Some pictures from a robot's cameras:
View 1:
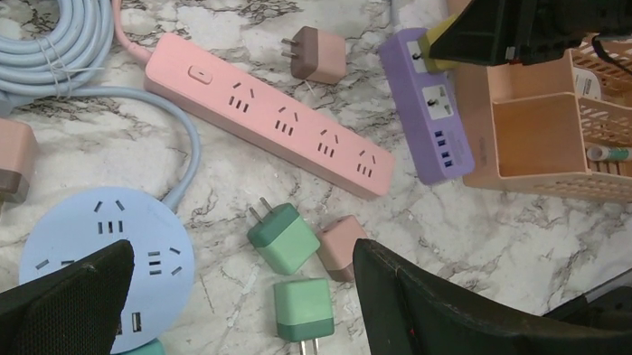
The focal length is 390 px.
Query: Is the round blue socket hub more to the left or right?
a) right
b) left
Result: b) left
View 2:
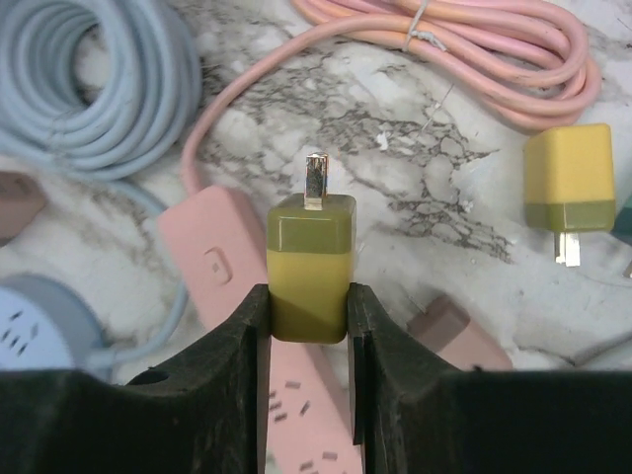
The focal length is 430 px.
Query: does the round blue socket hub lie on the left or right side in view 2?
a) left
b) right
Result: a) left
